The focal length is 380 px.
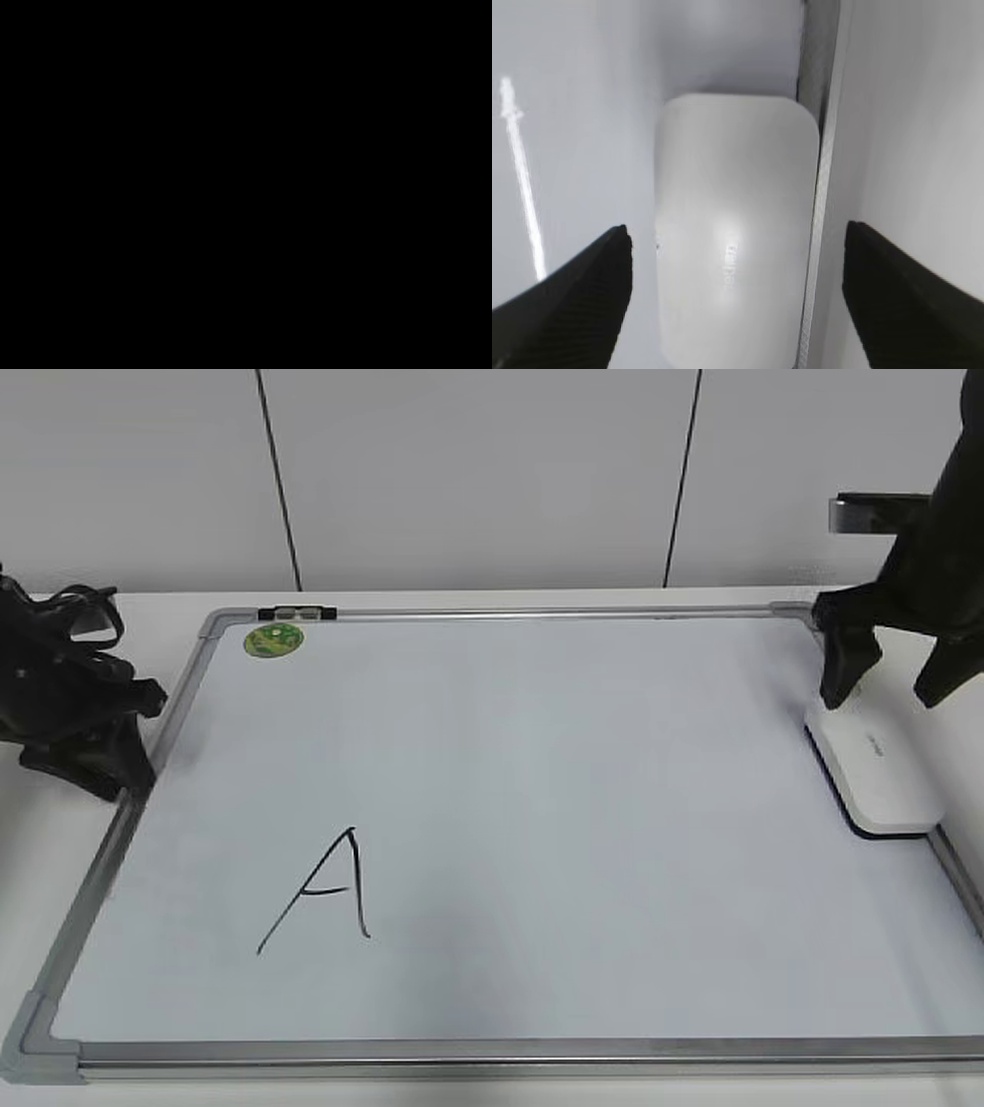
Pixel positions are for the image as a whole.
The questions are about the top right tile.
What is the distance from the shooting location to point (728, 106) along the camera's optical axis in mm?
151

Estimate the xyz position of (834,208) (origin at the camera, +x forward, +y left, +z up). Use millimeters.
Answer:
(182, -46, -18)

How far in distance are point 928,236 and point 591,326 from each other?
0.520ft

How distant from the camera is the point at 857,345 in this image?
0.694 ft

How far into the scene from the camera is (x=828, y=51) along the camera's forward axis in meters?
0.15

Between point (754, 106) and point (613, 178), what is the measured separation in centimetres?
7.6

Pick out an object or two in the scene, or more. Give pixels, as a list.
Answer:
- eraser (734, 231)

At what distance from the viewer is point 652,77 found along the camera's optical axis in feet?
0.52

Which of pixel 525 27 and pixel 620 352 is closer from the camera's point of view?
pixel 525 27

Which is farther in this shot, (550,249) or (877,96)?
(550,249)

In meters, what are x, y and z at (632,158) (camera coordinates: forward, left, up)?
(0.173, 0.049, 0.005)

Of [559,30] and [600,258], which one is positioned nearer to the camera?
[600,258]

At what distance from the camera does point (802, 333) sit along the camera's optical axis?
210 millimetres

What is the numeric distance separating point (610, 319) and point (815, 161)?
100 mm

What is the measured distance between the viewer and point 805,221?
6.69 inches

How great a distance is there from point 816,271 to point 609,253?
4.88 inches

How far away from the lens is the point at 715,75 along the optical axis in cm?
15.8

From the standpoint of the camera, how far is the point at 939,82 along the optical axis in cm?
15.8
